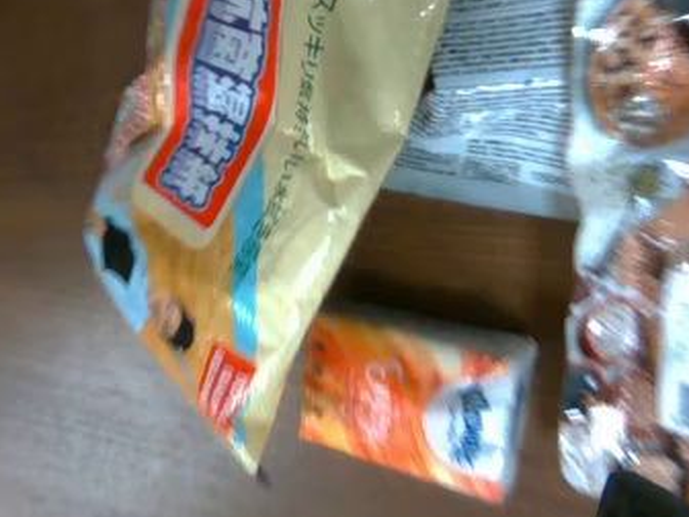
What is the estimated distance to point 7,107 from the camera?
31.6 cm

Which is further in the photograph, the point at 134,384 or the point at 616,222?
the point at 134,384

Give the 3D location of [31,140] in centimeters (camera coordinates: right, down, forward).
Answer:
(-15.4, -5.8, 31.3)

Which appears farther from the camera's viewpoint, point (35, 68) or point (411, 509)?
point (35, 68)

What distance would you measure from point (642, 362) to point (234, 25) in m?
0.159

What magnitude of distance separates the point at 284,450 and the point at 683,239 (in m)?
0.177

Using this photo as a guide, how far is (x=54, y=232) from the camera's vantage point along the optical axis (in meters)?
0.319

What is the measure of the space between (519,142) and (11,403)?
12.26 inches

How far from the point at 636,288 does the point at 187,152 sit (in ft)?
0.484

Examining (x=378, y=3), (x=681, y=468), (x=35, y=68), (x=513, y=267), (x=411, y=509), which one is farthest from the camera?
(x=35, y=68)

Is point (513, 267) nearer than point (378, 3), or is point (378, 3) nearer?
point (378, 3)

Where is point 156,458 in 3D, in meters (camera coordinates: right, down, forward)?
(-0.093, 0.098, 0.319)

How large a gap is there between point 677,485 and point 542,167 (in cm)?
10.3

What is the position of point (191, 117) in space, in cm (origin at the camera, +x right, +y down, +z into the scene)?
(-5.4, -5.0, 23.0)

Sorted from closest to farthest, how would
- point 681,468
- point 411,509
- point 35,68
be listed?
point 681,468 < point 411,509 < point 35,68

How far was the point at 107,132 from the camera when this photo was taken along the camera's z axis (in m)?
0.292

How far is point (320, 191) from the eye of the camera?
0.194 m

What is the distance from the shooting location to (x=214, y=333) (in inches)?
8.22

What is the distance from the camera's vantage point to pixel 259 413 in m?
0.212

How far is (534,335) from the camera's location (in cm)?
23.2

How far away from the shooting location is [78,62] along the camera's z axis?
0.956 feet

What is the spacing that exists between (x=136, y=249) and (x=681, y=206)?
169mm

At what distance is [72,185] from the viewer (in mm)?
308
